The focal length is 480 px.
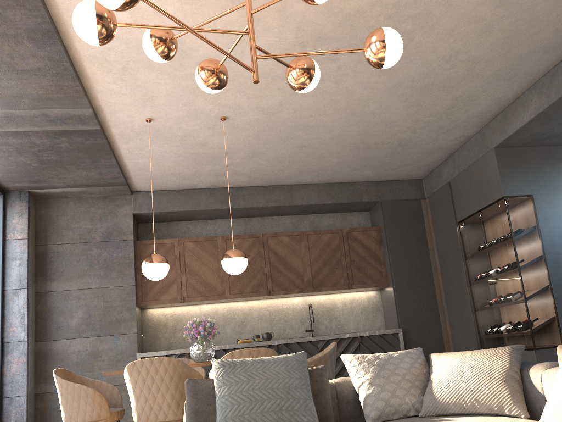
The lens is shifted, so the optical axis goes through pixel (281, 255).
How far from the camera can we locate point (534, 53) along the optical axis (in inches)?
162

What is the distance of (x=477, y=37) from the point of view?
12.5 feet

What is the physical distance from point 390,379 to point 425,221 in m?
4.64

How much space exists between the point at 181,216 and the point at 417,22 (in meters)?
4.09

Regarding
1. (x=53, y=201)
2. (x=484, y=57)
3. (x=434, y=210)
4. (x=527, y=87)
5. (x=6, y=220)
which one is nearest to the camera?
(x=484, y=57)

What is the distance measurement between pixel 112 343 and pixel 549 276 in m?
5.03

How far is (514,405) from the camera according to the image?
2281 mm

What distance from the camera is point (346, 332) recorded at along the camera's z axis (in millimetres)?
6891

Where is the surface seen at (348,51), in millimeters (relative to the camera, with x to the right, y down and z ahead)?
(331, -996, 2368)

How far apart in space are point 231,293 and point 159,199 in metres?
1.56

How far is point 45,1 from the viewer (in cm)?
302

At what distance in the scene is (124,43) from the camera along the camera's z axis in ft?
11.4

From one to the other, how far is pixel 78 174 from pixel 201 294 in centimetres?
210

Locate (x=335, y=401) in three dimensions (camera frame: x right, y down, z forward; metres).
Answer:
(0.31, 0.83, 2.75)

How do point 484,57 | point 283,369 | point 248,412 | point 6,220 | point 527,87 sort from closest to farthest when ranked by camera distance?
point 248,412 < point 283,369 < point 484,57 < point 527,87 < point 6,220

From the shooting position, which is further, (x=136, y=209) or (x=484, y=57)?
(x=136, y=209)

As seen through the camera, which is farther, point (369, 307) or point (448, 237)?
point (369, 307)

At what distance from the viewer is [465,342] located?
6.13 meters

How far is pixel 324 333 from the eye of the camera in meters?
6.84

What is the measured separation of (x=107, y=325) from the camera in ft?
19.6

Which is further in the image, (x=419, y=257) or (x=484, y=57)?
(x=419, y=257)

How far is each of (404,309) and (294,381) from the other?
172 inches

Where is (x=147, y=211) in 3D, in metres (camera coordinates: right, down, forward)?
(-1.75, -0.58, 6.36)
